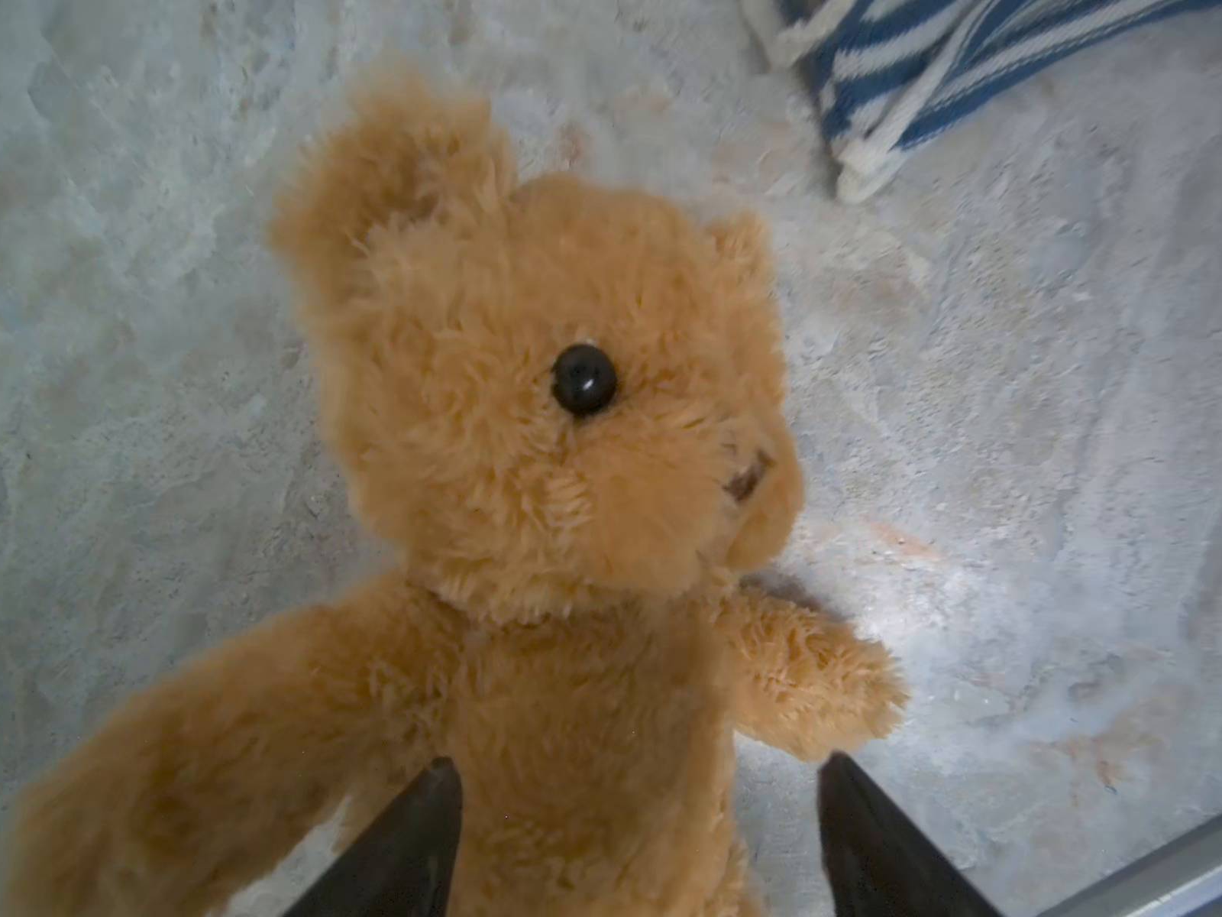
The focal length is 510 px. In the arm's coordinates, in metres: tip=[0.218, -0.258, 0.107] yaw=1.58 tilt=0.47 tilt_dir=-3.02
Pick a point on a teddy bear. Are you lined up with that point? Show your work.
Teddy bear: pixel (534, 444)
Spot straight below the gripper: (638, 728)
Offset right in the image ≈ -0.019 m
Offset up in the image ≈ 0.058 m
Image right, in the arm's axes = (cos(yaw), sin(yaw)) = (cos(1.58), sin(1.58)) = (-0.009, 1.000)
Image up, in the arm's axes = (-sin(yaw), cos(yaw)) = (-1.000, -0.009)
Move = offset right × image right + offset up × image up = -0.019 × (-0.009, 1.000) + 0.058 × (-1.000, -0.009) = (-0.058, -0.020) m
Goal = tip + move = (0.218, -0.258) + (-0.058, -0.020) = (0.160, -0.278) m
Distance to move = √((-0.058)² + (-0.020)²) = 0.061 m
Lined up (within 0.02 m)? 0.061 ≥ 0.02, so no
